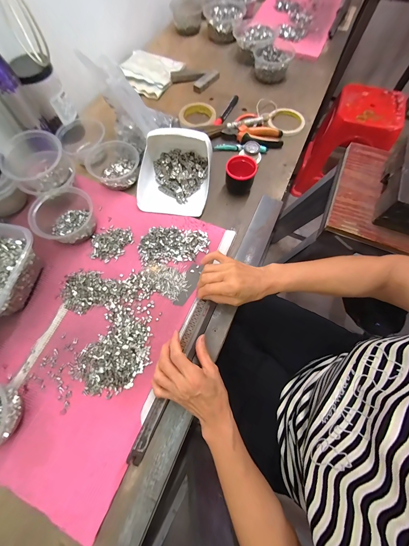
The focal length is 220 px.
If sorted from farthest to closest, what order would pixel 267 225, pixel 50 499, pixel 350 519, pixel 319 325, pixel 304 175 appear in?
pixel 304 175
pixel 319 325
pixel 267 225
pixel 50 499
pixel 350 519

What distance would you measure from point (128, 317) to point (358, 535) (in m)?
0.369

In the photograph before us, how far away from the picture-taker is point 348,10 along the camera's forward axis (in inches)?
30.72

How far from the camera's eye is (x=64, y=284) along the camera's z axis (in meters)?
0.426

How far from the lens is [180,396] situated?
32.4 centimetres

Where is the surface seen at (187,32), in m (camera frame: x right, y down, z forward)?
(-0.058, -0.819, 0.757)

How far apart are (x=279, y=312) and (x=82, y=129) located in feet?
2.331

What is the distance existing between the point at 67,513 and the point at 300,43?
47.62 inches

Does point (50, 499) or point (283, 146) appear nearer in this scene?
point (50, 499)

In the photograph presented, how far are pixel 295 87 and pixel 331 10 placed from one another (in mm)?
512

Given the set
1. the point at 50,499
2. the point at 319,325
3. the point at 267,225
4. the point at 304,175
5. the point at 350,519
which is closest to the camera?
the point at 350,519

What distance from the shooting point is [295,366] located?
1.760ft

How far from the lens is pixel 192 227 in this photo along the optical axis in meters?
0.472

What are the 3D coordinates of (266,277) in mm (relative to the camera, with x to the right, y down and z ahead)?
(102, 8, 367)

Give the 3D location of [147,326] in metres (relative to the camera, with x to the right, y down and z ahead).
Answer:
(-0.101, 0.095, 0.394)

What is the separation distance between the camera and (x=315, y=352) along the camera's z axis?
544 mm

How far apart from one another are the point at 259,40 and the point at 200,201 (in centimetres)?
56.2

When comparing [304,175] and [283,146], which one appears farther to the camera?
[304,175]

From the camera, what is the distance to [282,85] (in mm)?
640

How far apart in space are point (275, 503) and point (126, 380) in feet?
0.882

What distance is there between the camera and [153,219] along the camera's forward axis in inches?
18.90

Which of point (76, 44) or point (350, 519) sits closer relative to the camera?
point (350, 519)

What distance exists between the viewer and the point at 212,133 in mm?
570
